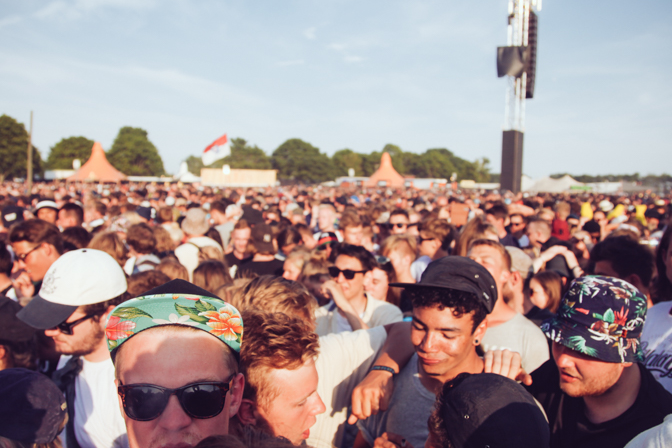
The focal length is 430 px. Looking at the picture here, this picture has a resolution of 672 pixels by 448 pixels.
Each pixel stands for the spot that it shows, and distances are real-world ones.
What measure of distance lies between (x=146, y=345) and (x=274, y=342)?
0.57 meters

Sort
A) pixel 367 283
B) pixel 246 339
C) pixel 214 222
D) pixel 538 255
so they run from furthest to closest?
pixel 214 222, pixel 538 255, pixel 367 283, pixel 246 339

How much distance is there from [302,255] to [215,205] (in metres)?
5.16

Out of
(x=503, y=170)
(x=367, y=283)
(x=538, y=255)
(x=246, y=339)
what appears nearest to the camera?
(x=246, y=339)

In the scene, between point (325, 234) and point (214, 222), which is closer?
point (325, 234)

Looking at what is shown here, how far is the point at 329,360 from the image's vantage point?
2.37 metres

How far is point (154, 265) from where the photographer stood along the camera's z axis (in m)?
4.99

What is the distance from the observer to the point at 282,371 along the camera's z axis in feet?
5.69

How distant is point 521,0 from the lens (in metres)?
27.0

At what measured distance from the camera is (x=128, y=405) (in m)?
1.20

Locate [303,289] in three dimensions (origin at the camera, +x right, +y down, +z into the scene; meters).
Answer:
(-0.21, 0.41, 2.69)

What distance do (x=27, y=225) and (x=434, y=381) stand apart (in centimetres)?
455

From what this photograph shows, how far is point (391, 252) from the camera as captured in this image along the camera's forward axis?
17.3 feet

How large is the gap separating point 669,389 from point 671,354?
23cm

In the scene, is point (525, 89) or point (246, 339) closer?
point (246, 339)

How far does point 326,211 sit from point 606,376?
637cm

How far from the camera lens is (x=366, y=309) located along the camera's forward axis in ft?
13.2

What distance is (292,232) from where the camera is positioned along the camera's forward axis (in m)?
7.35

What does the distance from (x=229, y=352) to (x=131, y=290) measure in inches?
92.9

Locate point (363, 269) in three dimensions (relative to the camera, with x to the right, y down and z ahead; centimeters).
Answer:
(25, 43, 402)

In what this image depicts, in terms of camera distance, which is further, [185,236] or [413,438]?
[185,236]

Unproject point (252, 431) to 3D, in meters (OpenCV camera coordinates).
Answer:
(-0.21, 0.53, 1.07)

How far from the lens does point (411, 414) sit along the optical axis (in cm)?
214
